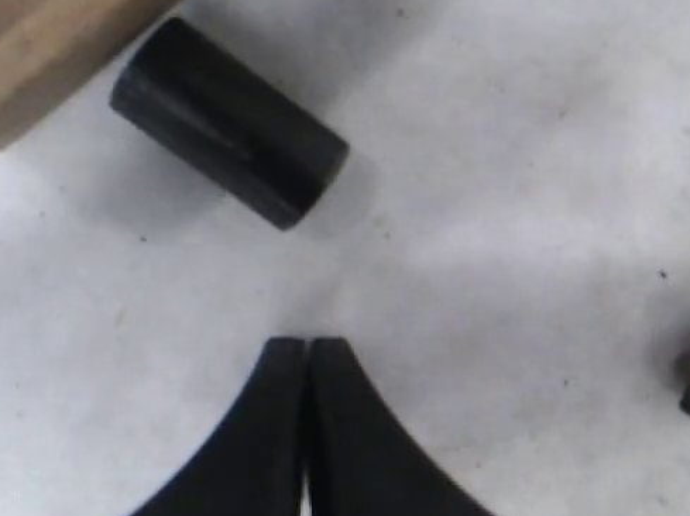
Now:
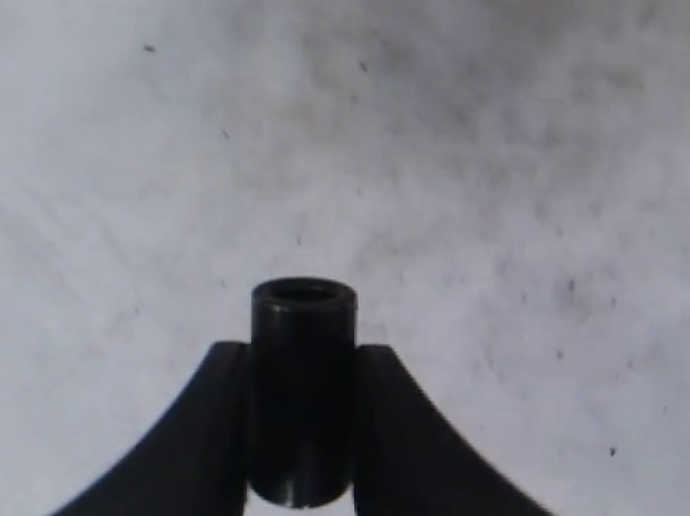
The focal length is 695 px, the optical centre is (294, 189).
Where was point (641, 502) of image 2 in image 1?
out of view
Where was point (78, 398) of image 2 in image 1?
out of view
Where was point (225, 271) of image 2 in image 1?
out of view
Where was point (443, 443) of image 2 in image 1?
on the gripper
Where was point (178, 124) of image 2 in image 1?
out of view
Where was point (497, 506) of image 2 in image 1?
on the gripper
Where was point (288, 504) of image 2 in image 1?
moved
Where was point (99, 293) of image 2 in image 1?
out of view
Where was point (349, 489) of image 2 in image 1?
on the gripper
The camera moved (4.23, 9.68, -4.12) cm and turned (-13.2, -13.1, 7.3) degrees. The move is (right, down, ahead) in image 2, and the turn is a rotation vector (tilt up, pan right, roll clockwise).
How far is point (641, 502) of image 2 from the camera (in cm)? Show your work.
In image 1: out of view, so can't triangulate
Depth by eye ≈ 22.1 cm
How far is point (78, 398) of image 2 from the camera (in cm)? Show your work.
In image 1: out of view, so can't triangulate
Depth by eye ≈ 23.5 cm
